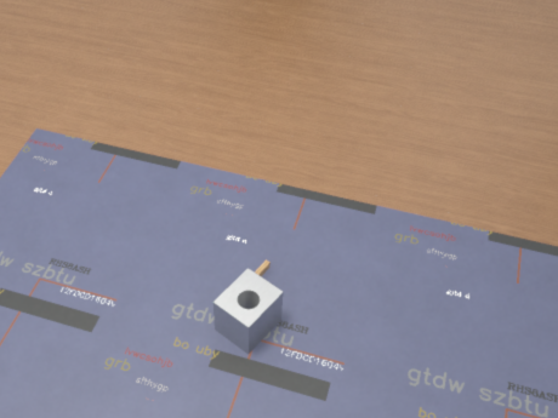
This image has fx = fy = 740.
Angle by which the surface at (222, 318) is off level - 90 deg
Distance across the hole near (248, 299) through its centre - 34 mm
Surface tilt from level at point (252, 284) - 1 deg
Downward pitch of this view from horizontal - 49 deg
